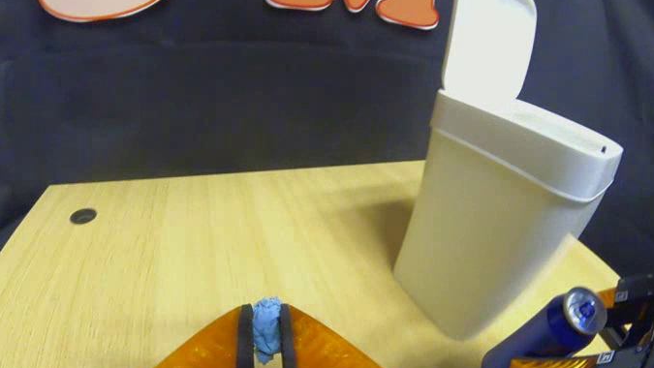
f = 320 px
[INFO] the spot at column 415, row 143 farther than the white garbage bin at pixel column 495, row 211 by: 44.1 centimeters
[INFO] the light wooden desktop at pixel column 127, row 260 distance from lens: 37.2 centimeters
[INFO] the spot at column 290, row 121 camera depth: 58.0 centimeters
[INFO] the spot at column 127, row 90 depth (from camera): 42.3 centimeters
[INFO] the spot at column 92, row 162 or the spot at column 348, row 119 farther away: the spot at column 348, row 119
[INFO] the spot at column 190, row 79 range from camera: 46.0 centimeters
[INFO] camera range to the spot at column 408, row 76: 61.9 centimeters
